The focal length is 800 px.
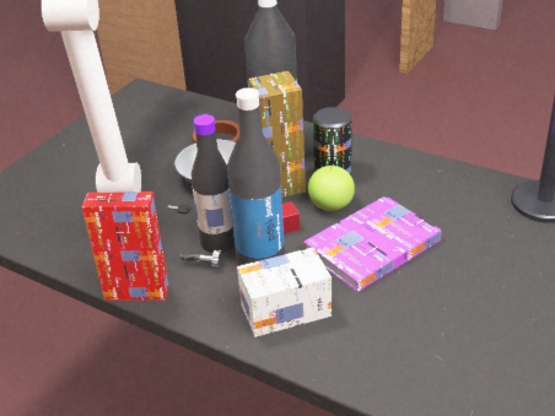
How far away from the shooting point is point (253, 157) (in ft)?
3.651

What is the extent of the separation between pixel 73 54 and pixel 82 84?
0.048 metres

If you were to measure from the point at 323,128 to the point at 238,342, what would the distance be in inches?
16.32

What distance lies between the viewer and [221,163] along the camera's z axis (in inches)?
47.34

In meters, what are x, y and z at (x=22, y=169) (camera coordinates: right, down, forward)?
(-0.484, -0.072, 1.506)

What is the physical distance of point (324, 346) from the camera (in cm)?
111.5

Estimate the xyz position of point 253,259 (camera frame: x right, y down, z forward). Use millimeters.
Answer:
(-36, 78, 1211)

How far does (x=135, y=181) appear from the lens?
1.209m

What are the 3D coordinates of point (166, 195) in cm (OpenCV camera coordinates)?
(-19.7, -2.2, 141.6)

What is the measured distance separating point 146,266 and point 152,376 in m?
0.940

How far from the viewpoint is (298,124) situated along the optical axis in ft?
4.319

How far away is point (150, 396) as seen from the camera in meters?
1.977

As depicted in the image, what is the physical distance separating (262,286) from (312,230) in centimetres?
23.8

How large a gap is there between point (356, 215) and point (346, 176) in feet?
0.223

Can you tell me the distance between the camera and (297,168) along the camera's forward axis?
4.488 feet

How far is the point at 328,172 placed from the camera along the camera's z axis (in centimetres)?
132.4

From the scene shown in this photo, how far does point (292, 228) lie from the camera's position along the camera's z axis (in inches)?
51.75

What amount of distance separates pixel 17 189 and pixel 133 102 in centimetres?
34.8
